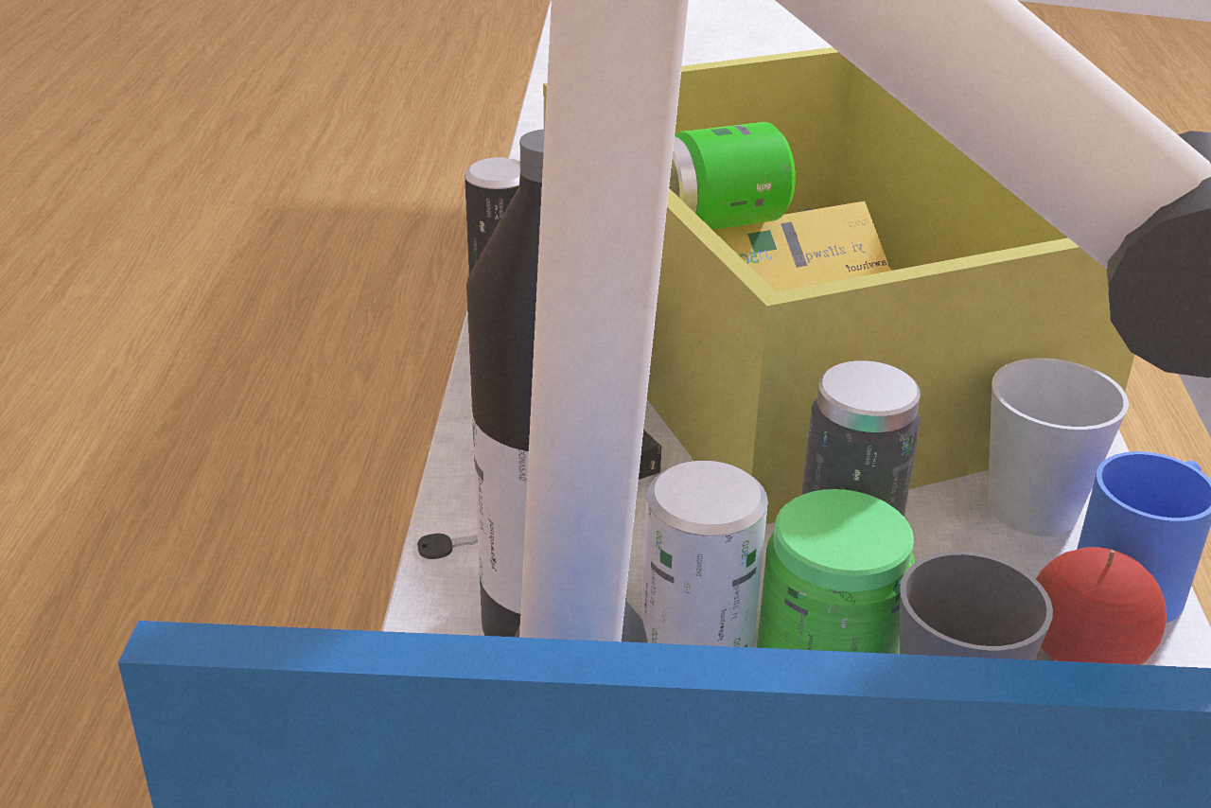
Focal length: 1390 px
Input: What's the camera depth reading for the key seen at x=442, y=545 in cm? Round it.
Output: Maybe 90 cm.
Input: How far is the jar seen at x=834, y=574 from me, looking through this camera in cm? Round it.
Output: Around 74 cm.
Input: How far is the cup seen at x=1044, y=454 away from the key seen at x=442, y=545 in cm? Round it.
Output: Approximately 39 cm.
